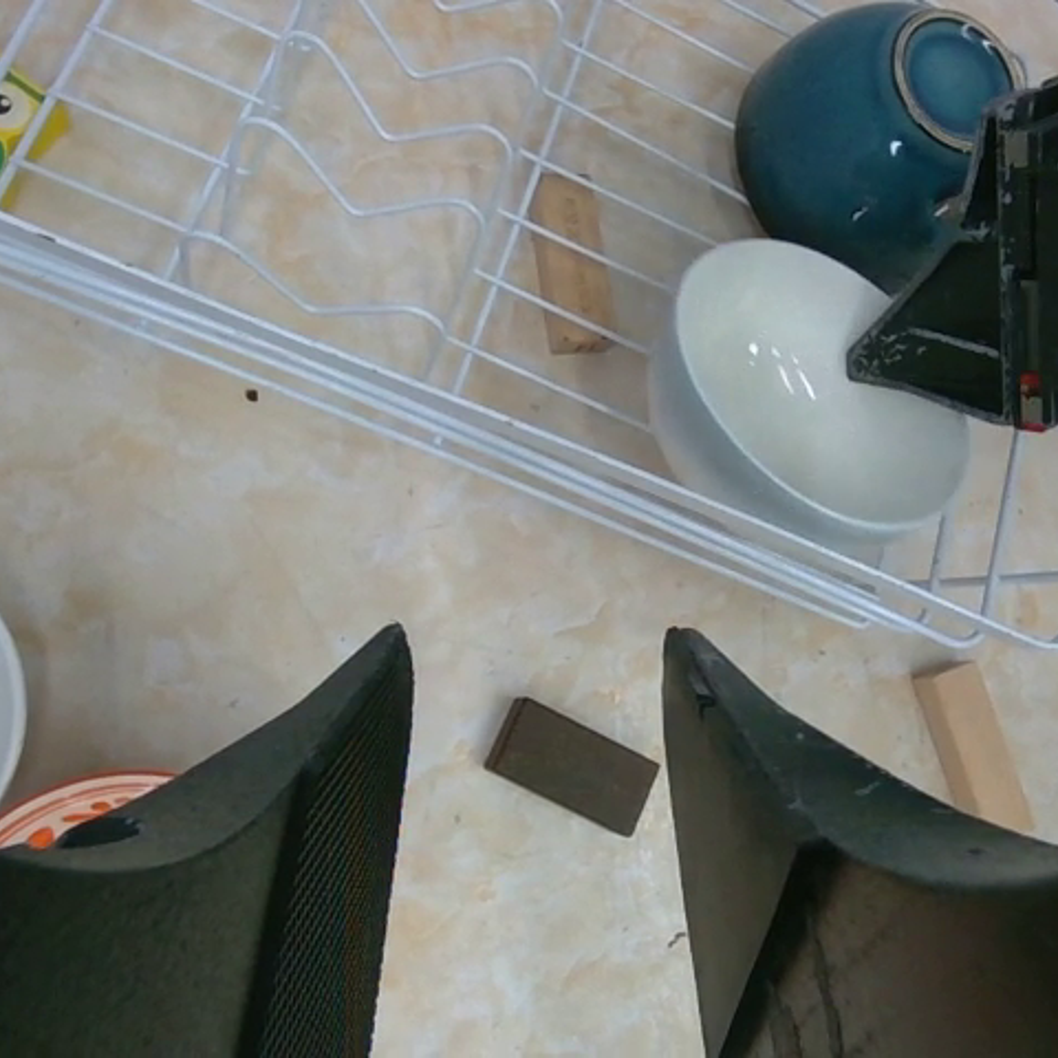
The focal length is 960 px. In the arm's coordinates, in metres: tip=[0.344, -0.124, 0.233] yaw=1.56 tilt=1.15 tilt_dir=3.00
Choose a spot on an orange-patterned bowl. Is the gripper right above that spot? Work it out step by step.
Orange-patterned bowl: at (65, 803)
Where the gripper would land: (377, 726)
Offset right in the picture ≈ -0.094 m
Offset up in the picture ≈ -0.026 m
Picture right, in the arm's axes = (cos(yaw), sin(yaw)) = (cos(1.56), sin(1.56)) = (0.011, 1.000)
Picture up, in the arm's axes = (-sin(yaw), cos(yaw)) = (-1.000, 0.011)
Move = offset right · picture right + offset up · picture up = -0.094 · (0.011, 1.000) + (-0.026) · (-1.000, 0.011) = (0.025, -0.094) m
New position = tip + move = (0.344, -0.124) + (0.025, -0.094) = (0.369, -0.218) m
Distance to move = √(0.025² + (-0.094)²) = 0.097 m
Lined up (within 0.02 m)? 0.097 ≥ 0.02, so no
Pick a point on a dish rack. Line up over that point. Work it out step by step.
Dish rack: at (272, 199)
Where the gripper would land: (377, 726)
Offset right in the picture ≈ -0.052 m
Offset up in the picture ≈ 0.204 m
Picture right, in the arm's axes = (cos(yaw), sin(yaw)) = (cos(1.56), sin(1.56)) = (0.011, 1.000)
Picture up, in the arm's axes = (-sin(yaw), cos(yaw)) = (-1.000, 0.011)
Move = offset right · picture right + offset up · picture up = -0.052 · (0.011, 1.000) + 0.204 · (-1.000, 0.011) = (-0.205, -0.050) m
New position = tip + move = (0.344, -0.124) + (-0.205, -0.050) = (0.139, -0.174) m
Distance to move = √((-0.205)² + (-0.050)²) = 0.211 m
Lined up before the move (within 0.02 m)? 0.211 ≥ 0.02, so no
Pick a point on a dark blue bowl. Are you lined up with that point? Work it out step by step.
Dark blue bowl: at (869, 98)
Where the gripper would land: (377, 726)
Offset right in the picture ≈ 0.164 m
Offset up in the picture ≈ 0.231 m
Picture right, in the arm's axes = (cos(yaw), sin(yaw)) = (cos(1.56), sin(1.56)) = (0.011, 1.000)
Picture up, in the arm's axes = (-sin(yaw), cos(yaw)) = (-1.000, 0.011)
Move = offset right · picture right + offset up · picture up = 0.164 · (0.011, 1.000) + 0.231 · (-1.000, 0.011) = (-0.229, 0.167) m
New position = tip + move = (0.344, -0.124) + (-0.229, 0.167) = (0.115, 0.043) m
Distance to move = √((-0.229)² + 0.167²) = 0.283 m
Lined up (within 0.02 m)? 0.283 ≥ 0.02, so no
